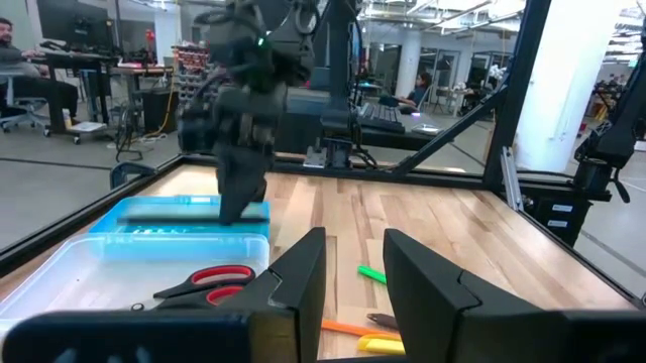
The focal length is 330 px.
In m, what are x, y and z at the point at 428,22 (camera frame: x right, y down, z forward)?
(1.107, -1.750, 3.501)

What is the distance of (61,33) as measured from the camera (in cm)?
270.8

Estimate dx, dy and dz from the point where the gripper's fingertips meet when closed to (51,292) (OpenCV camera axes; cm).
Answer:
(-27.1, 8.4, 19.8)

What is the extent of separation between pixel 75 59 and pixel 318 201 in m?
3.37

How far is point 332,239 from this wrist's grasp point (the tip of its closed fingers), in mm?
362

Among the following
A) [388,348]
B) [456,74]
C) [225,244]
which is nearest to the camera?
[388,348]

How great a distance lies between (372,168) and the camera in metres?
0.74

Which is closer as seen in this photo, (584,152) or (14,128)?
(584,152)

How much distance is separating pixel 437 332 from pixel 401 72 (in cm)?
390.2

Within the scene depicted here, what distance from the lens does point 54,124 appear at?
3.02 m

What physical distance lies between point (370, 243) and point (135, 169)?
0.44 meters

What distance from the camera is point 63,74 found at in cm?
298.4

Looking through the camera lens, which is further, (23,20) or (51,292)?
(23,20)

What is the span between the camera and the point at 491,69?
11.646 feet

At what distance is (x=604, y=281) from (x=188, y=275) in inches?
20.49

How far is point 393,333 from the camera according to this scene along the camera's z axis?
0.31m

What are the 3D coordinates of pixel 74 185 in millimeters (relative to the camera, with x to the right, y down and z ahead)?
(-1710, 2, 2196)

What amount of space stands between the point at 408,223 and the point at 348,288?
202mm

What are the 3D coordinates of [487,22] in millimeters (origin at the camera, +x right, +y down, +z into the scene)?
(1724, -1736, 3462)

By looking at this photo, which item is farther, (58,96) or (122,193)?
(58,96)

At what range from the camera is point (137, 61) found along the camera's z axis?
3.65 meters

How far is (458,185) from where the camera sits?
71.8cm

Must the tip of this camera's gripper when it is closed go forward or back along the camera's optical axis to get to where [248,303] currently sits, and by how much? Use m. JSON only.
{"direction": "back", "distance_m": 0.050}

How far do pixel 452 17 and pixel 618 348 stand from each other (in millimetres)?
4127

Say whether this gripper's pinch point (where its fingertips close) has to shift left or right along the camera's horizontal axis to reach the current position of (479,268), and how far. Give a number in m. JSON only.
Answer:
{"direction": "right", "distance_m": 0.192}

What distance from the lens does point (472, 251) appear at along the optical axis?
0.47 metres

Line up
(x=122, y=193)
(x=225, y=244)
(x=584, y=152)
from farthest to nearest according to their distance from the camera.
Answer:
(x=584, y=152) → (x=122, y=193) → (x=225, y=244)
